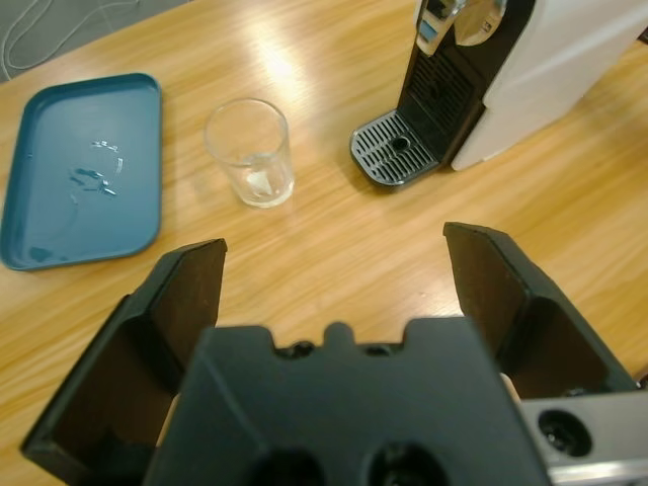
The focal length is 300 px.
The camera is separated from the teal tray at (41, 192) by 33 centimeters.
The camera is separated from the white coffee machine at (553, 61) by 22 centimeters.
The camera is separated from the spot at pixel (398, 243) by 32 centimeters.
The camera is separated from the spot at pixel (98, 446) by 6 centimeters.
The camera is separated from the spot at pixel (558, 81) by 26 centimeters.
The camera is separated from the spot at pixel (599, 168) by 35 centimeters.
